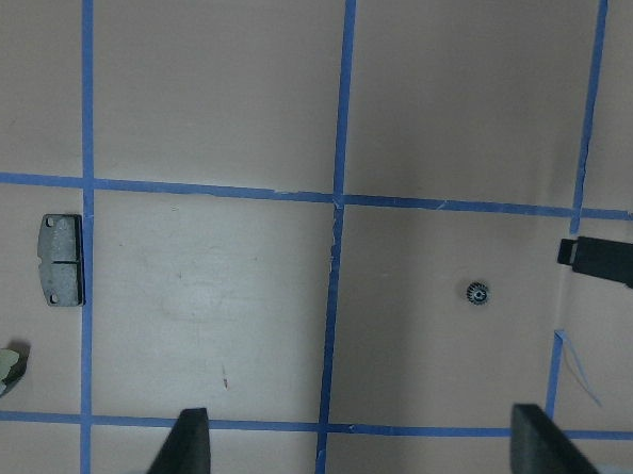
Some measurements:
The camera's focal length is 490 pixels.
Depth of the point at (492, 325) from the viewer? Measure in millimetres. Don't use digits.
five hundred twelve millimetres
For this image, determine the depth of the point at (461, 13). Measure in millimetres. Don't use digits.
four hundred seventy-two millimetres
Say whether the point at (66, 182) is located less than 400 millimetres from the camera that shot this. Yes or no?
no
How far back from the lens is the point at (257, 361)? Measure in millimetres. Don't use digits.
five hundred three millimetres
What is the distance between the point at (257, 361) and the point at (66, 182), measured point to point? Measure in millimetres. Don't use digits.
two hundred fifty-four millimetres
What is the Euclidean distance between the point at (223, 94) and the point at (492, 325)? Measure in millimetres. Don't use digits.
three hundred fifty-six millimetres
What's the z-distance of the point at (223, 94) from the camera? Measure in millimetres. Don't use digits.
four hundred sixty-nine millimetres
